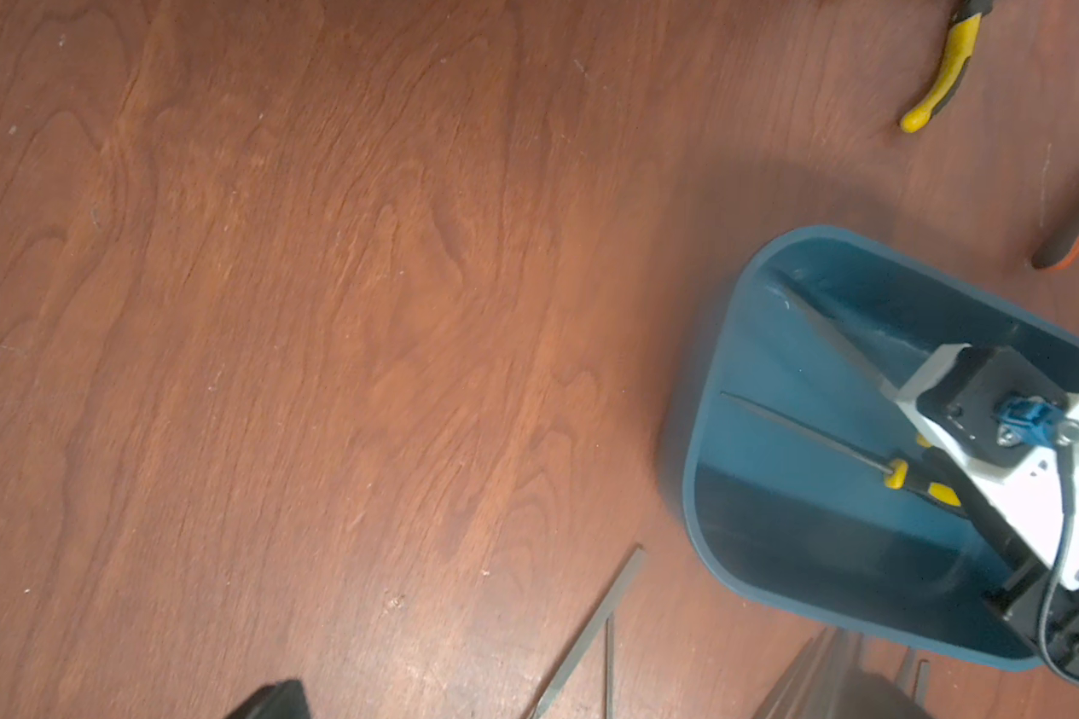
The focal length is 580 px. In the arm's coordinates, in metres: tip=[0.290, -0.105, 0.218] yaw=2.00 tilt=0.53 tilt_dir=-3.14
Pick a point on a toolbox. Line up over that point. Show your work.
Toolbox: pixel (825, 544)
Where the gripper would land: (481, 482)
Gap right in the image ≈ 0.199 m
Gap up in the image ≈ -0.041 m
Image right, in the arm's axes = (cos(yaw), sin(yaw)) = (cos(2.00), sin(2.00)) = (-0.416, 0.909)
Image up, in the arm's axes = (-sin(yaw), cos(yaw)) = (-0.909, -0.416)
Move = gap right × image right + gap up × image up = 0.199 × (-0.416, 0.909) + (-0.041) × (-0.909, -0.416) = (-0.046, 0.198) m
Target = tip + move = (0.290, -0.105) + (-0.046, 0.198) = (0.244, 0.093) m
Length of the move = √((-0.046)² + 0.198²) = 0.203 m
Lined up before the move (within 0.02 m)? 0.203 ≥ 0.02, so no
